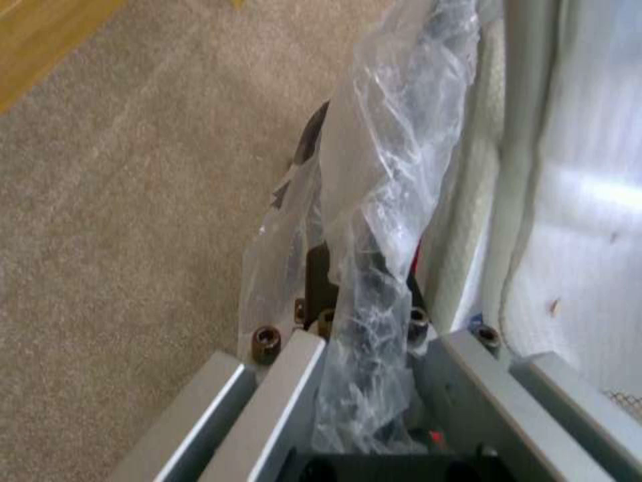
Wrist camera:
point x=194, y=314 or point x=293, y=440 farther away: Point x=194, y=314
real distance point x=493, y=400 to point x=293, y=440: 0.047 m
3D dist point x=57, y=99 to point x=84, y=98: 0.030 m
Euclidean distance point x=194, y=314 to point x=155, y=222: 0.110 m
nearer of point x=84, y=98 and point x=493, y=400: Point x=493, y=400
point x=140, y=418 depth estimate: 0.397 m
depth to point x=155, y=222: 0.451 m
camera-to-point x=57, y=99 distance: 0.437 m
